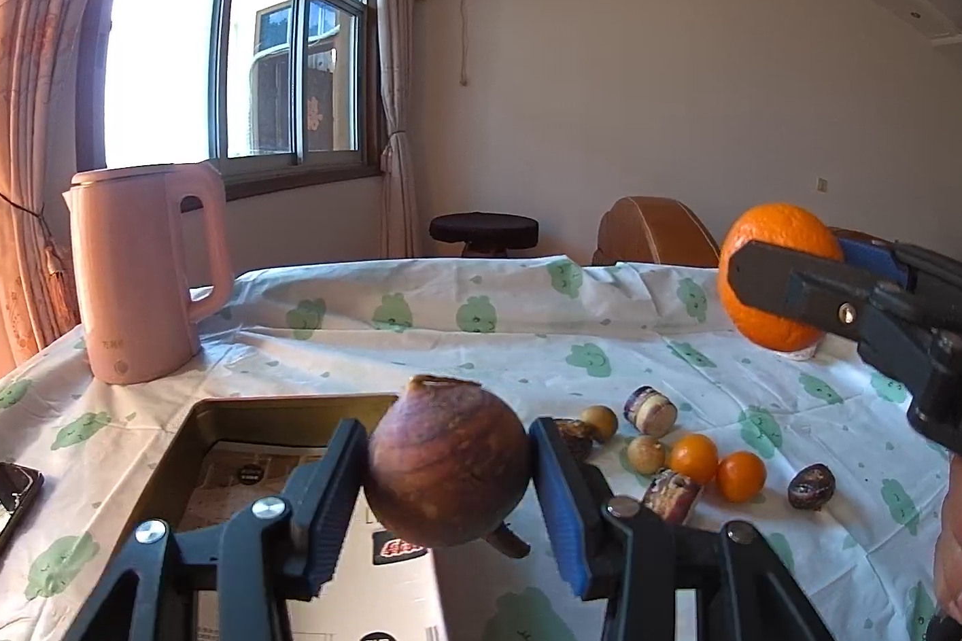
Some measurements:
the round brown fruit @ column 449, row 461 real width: 43 mm
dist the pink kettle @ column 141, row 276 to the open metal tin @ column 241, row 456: 218 mm
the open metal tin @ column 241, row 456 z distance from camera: 248 mm
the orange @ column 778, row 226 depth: 89 mm
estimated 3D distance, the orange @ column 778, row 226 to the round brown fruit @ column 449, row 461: 112 mm
